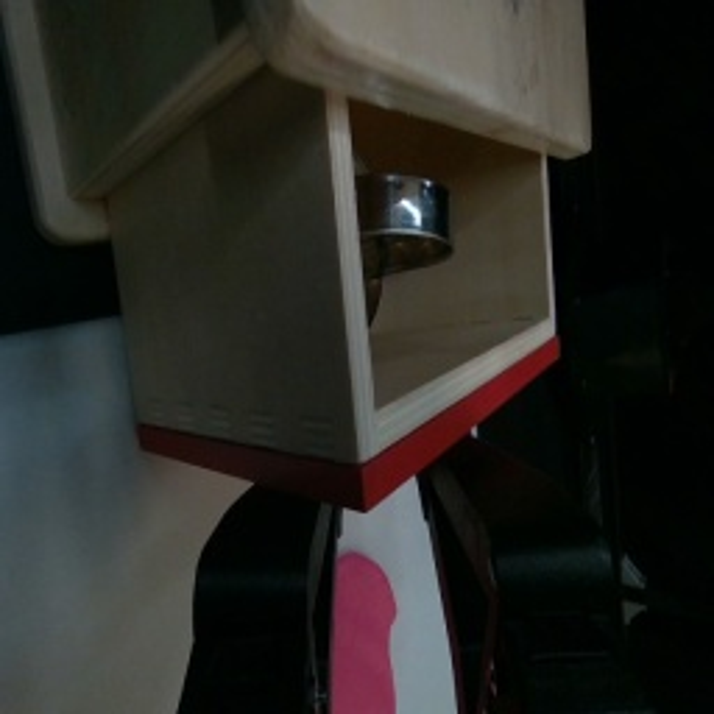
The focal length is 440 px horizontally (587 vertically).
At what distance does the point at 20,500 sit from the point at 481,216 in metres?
0.169

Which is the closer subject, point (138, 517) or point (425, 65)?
point (425, 65)

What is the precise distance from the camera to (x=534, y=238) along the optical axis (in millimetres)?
162

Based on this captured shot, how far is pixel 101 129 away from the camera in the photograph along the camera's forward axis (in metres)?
0.105

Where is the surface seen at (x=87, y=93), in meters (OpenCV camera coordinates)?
(-0.067, -0.050, 0.106)

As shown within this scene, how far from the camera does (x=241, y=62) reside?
2.99 inches

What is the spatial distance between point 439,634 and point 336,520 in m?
0.205

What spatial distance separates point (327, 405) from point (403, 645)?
0.206 metres

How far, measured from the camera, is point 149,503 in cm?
14.6

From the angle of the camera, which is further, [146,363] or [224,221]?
[146,363]

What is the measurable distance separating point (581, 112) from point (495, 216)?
1.60 inches

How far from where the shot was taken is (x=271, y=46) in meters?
0.058

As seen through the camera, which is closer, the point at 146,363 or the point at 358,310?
the point at 358,310

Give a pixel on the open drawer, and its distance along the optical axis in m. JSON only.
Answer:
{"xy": [249, 294], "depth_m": 0.094}

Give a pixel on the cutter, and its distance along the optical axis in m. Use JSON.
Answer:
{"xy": [405, 221], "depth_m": 0.128}

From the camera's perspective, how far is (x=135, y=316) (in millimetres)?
131

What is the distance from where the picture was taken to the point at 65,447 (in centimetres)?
12.8

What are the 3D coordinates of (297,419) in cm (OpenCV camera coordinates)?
(-1.3, 0.9, 8.9)

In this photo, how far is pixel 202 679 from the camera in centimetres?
6.7
